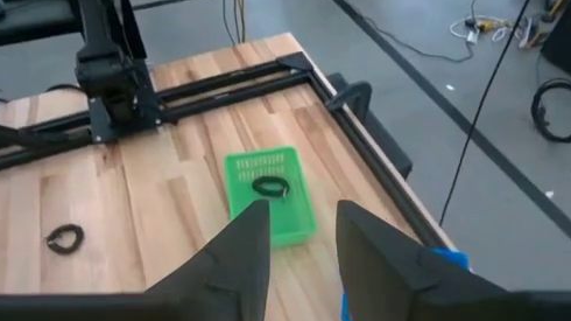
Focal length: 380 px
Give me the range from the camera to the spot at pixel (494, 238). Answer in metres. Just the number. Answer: 1.52
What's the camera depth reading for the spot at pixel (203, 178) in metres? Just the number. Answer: 0.63
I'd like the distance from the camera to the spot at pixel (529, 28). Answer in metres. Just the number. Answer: 2.34
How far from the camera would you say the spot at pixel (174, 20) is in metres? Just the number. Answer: 2.44
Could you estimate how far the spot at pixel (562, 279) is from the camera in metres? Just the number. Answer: 1.42
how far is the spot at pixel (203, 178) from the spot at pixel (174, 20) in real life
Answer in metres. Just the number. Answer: 2.13
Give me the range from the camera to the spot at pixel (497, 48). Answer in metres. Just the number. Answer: 2.31
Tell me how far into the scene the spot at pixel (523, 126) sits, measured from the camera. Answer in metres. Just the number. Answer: 1.91
